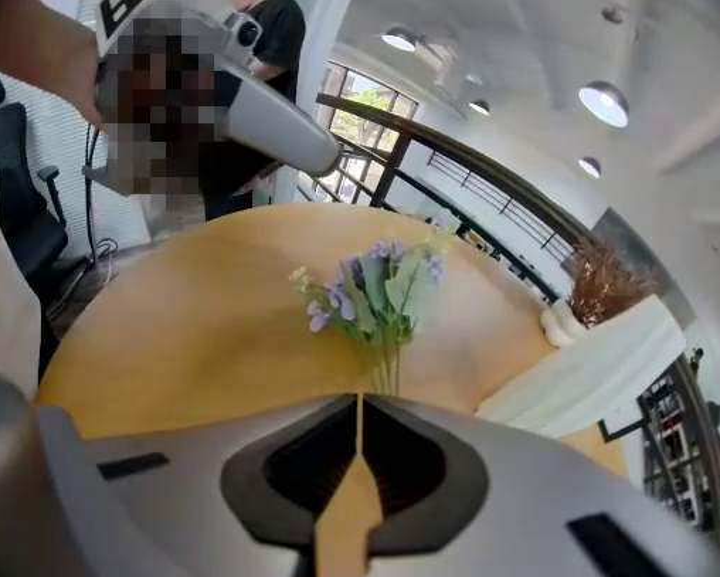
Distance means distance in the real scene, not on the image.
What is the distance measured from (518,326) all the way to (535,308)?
14.6 centimetres

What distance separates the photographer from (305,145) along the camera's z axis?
3.25 inches

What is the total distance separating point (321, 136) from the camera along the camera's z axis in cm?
8.3

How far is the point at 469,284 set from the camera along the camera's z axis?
39.5 centimetres

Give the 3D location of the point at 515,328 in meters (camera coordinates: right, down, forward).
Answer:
(0.290, 0.073, 0.343)

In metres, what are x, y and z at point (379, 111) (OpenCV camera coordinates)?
(0.091, -0.842, 0.840)

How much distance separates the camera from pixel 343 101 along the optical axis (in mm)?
999

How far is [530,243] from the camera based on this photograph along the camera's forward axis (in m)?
4.015

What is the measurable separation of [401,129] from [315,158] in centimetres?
93.9

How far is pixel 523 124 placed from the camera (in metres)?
3.141

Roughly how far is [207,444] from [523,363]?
0.397 m

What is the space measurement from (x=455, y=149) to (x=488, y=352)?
0.720 m

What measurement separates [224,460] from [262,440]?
0.56 inches

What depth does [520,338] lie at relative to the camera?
327 mm

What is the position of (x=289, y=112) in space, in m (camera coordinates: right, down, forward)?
(-0.029, -0.074, 0.072)

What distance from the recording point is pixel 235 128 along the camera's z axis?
0.068 meters

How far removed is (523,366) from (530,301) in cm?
24.7

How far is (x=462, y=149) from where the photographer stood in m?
0.636
